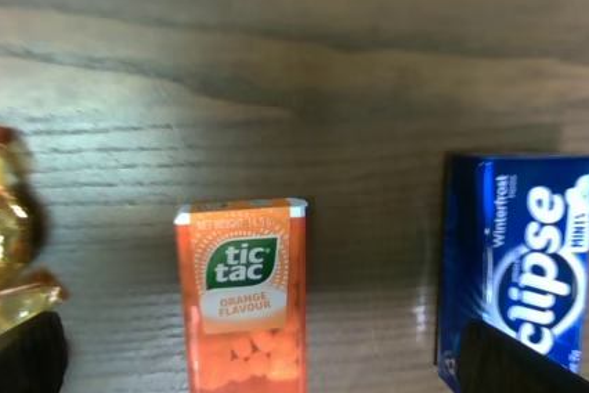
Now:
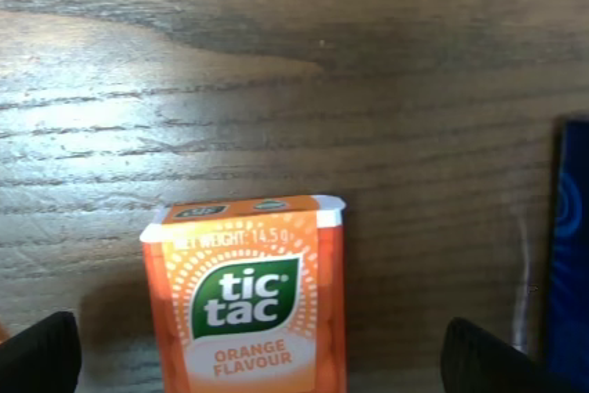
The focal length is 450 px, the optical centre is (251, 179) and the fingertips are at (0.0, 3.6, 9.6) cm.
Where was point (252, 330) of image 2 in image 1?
[245, 285]
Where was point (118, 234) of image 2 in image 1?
[152, 222]
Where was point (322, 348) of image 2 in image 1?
[291, 300]
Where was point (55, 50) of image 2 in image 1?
[116, 95]
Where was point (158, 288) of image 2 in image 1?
[184, 255]
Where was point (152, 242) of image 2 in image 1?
[182, 225]
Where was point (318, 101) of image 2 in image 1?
[292, 135]
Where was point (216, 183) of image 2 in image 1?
[221, 188]
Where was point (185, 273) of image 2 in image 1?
[203, 245]
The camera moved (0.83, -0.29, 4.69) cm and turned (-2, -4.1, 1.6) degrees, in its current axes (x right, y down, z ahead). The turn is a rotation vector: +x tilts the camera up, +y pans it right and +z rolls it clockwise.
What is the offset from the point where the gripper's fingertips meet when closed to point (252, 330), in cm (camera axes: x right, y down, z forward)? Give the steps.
Match in image 1: (245, 285)
Lens distortion: small
Corrected for the turn = (245, 285) rotated by (2, 4.1, -1.6) degrees = (280, 268)
Disparity in y = 268 - 330 = -62 px
Pixels from centre = 268 - 179 = 89 px
Depth = (focal length * move down - pixels from centre * move ahead) / disparity = (450 * (-0.29) - 89 * 4.69) / (-62) = (-130.5 - 417.41) / (-62) = -547.91 / (-62) = 8.8 cm
Right of the camera = (x - centre x) * depth / focal length = (252 - 251) * 8.8 / 450 = 0.0 cm
Down from the camera = (y - centre y) * depth / focal length = (330 - 179) * 8.8 / 450 = 3.0 cm
From the fingertips = (right, down, depth) - fingertips = (0.0, 3.0, 8.8) - (0.0, 3.6, 9.6) = (0.0, -0.6, -0.8) cm
If I closed now, would that point be between the fingertips? yes
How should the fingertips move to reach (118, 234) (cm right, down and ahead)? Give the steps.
Match in image 1: (152, 222)
Lens distortion: small
Corrected for the turn = (152, 222) rotated by (2, 4.1, -1.6) degrees = (187, 208)
Disparity in x = 187 - 118 = 69 px
Pixels from centre = 187 - 251 = -64 px
Depth = (focal length * move right - pixels from centre * move ahead) / disparity = (450 * 0.83 - (-64) * 4.69) / 69 = (373.5 - (-300.16)) / 69 = 673.66 / 69 = 9.8 cm
Right of the camera = (x - centre x) * depth / focal length = (118 - 251) * 9.8 / 450 = -2.9 cm
Down from the camera = (y - centre y) * depth / focal length = (234 - 179) * 9.8 / 450 = 1.2 cm
From the fingertips = (right, down, depth) - fingertips = (-2.9, 1.2, 9.8) - (0.0, 3.6, 9.6) = (-2.9, -2.4, 0.2) cm
If I closed now, would that point be between the fingertips? no
